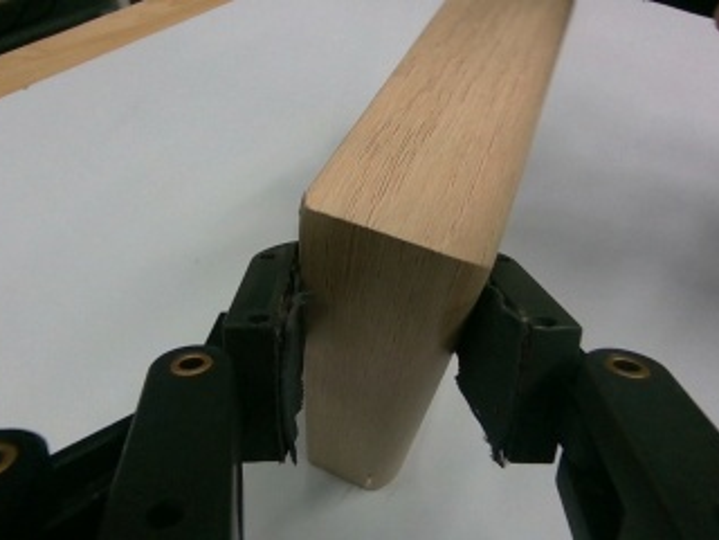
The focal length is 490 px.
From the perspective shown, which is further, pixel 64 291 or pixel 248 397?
pixel 64 291

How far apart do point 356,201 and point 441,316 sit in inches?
0.92

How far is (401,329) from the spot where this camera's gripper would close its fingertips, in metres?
0.030

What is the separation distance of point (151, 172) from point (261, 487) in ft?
0.577

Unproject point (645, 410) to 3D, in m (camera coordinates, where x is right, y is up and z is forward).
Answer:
(0.034, -0.017, 0.059)

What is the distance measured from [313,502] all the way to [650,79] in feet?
1.142

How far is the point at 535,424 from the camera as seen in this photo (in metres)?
0.070

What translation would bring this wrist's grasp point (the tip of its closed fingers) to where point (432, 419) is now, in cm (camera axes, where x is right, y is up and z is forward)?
(2.2, -5.2, 6.7)

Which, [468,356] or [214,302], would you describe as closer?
[468,356]

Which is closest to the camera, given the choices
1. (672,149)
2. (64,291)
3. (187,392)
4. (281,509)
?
(187,392)

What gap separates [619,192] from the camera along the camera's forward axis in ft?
0.867

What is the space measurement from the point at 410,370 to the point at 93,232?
0.196 meters

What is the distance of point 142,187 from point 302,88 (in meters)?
0.125

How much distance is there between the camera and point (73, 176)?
0.251 m

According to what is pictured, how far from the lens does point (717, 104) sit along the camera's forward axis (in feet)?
1.063

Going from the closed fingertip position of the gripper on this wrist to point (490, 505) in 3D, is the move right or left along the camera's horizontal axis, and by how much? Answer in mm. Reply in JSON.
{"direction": "right", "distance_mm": 39}

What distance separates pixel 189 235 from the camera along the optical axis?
9.03 inches

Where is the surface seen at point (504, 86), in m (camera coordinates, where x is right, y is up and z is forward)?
(0.028, 0.035, 0.095)

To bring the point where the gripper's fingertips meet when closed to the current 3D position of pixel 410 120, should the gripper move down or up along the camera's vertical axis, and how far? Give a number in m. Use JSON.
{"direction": "up", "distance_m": 0.028}

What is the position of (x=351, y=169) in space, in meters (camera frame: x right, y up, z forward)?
(-0.001, 0.015, 0.075)

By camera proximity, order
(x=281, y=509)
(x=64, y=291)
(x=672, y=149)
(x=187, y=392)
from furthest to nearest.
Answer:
(x=672, y=149) → (x=64, y=291) → (x=281, y=509) → (x=187, y=392)

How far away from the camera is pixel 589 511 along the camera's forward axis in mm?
62

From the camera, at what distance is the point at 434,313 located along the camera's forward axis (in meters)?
0.078

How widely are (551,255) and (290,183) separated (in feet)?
0.439

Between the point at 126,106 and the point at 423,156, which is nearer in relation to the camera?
the point at 423,156

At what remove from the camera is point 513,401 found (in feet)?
0.230

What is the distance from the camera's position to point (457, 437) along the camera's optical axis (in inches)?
6.93
